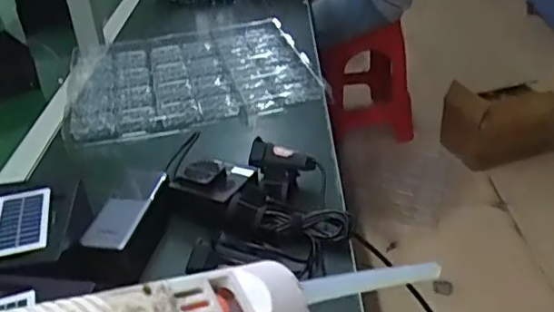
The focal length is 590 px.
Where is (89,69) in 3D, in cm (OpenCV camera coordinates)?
(-31.9, -14.8, 100.2)

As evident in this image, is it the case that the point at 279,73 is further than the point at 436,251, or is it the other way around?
the point at 436,251

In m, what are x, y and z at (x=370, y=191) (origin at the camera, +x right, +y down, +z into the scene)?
(0.316, 0.122, 2.000)

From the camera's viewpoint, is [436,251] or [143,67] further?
[436,251]

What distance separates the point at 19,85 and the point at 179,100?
28.1 centimetres

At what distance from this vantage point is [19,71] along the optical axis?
0.971 meters

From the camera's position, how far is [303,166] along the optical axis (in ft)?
2.242

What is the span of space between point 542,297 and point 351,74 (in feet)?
3.494

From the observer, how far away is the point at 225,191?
2.082 ft

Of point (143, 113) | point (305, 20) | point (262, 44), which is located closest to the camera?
point (143, 113)

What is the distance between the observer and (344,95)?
2.219 metres

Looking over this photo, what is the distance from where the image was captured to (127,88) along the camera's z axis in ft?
3.088

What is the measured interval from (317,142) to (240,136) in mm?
115

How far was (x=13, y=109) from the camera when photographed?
0.962 metres

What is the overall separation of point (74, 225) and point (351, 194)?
1.468 m

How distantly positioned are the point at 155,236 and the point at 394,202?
52.95 inches

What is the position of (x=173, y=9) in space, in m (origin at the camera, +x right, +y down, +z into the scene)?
(-0.226, -0.321, 1.289)

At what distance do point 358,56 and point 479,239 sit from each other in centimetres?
79.7

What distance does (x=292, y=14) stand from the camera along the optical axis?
132.0 centimetres

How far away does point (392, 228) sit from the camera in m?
1.808

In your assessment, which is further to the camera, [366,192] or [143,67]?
[366,192]

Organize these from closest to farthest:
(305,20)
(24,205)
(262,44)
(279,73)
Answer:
(24,205)
(279,73)
(262,44)
(305,20)

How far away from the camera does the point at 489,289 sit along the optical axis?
1.955 metres
